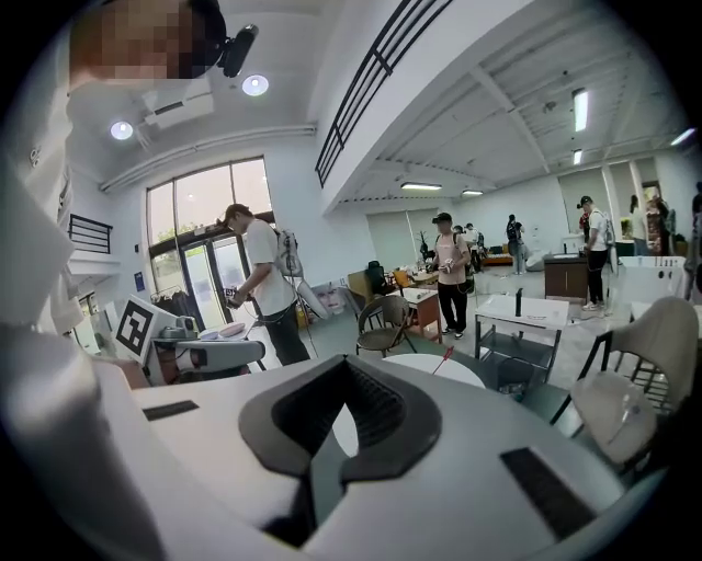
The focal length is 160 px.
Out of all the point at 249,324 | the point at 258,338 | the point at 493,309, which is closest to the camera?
the point at 493,309

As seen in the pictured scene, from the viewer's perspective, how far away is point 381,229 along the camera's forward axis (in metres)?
4.950

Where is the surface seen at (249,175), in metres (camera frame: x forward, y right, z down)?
(3.726, -2.695, -2.716)

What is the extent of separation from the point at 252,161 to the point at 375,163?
144.04 inches

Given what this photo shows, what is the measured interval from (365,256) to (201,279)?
440.4 centimetres

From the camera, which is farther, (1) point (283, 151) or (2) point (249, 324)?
(1) point (283, 151)

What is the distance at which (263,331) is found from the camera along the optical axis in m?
3.531

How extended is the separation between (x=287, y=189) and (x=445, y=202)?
5.475 meters

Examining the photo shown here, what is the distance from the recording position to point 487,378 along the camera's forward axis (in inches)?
39.48

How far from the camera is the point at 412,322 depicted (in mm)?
2474

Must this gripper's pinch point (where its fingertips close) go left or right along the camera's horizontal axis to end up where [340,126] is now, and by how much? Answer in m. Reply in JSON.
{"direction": "left", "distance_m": 0.130}

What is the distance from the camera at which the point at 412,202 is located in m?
5.175

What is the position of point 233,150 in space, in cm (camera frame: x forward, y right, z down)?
(316.9, -300.0, -325.0)

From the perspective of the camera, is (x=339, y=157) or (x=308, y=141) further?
(x=308, y=141)

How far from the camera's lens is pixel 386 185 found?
366.3 cm

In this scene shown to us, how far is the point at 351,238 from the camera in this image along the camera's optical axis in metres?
4.437

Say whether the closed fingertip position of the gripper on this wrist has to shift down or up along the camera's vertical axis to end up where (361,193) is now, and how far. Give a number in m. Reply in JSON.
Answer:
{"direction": "up", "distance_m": 2.113}

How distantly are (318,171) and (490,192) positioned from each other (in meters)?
5.006

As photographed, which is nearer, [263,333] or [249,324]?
[249,324]

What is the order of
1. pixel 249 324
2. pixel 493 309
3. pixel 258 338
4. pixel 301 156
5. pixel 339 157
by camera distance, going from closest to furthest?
pixel 493 309, pixel 249 324, pixel 339 157, pixel 258 338, pixel 301 156

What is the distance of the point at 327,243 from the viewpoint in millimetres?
4187

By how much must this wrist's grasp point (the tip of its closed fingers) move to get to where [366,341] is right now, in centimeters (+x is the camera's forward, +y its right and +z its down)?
(133.0, 17.6, 55.0)

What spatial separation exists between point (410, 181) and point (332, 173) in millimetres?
1932

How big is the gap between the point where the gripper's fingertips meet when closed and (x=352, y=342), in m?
2.580

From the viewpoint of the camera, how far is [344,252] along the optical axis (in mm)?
4358

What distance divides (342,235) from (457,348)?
3.612 meters

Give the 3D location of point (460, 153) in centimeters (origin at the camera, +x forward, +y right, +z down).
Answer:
(235.4, 211.7, -229.8)
